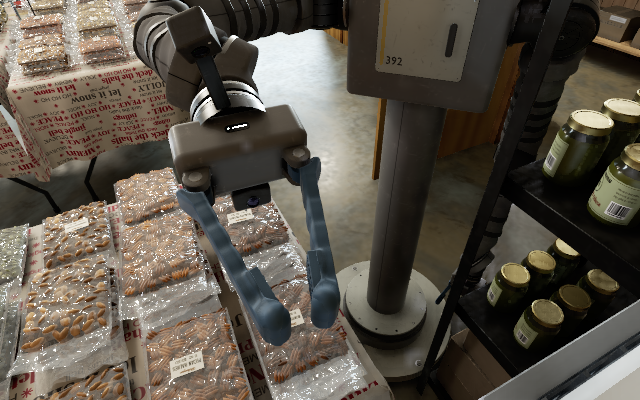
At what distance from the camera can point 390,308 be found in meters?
1.435

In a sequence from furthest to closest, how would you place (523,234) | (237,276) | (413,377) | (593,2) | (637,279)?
(523,234), (413,377), (593,2), (637,279), (237,276)

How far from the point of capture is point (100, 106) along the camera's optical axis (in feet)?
5.898

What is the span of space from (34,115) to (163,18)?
5.308ft

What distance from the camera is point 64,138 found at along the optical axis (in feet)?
5.922

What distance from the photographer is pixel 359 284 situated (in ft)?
5.150

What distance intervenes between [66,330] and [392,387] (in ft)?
3.653

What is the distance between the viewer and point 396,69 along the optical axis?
0.816 meters

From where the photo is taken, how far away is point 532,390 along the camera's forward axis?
0.232 meters

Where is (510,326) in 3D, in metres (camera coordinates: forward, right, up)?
(0.971, 0.484, -0.321)

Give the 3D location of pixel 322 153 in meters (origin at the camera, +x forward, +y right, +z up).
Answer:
(2.520, 0.016, 0.306)

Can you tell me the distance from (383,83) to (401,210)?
39.6 centimetres

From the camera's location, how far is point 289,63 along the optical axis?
3.651 metres

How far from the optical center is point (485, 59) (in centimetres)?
74.2

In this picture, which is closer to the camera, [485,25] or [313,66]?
[485,25]

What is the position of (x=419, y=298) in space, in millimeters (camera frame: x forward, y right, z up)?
(1514, 394, -390)

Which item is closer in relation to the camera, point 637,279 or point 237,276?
point 237,276

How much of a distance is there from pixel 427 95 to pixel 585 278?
1.983 feet

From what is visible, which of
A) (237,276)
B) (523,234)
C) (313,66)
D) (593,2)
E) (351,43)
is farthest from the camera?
(313,66)

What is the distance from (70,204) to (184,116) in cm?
87.5

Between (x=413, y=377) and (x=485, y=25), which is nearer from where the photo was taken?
(x=485, y=25)

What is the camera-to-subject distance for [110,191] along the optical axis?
2.270 meters

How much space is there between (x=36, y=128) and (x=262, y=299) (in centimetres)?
199.3
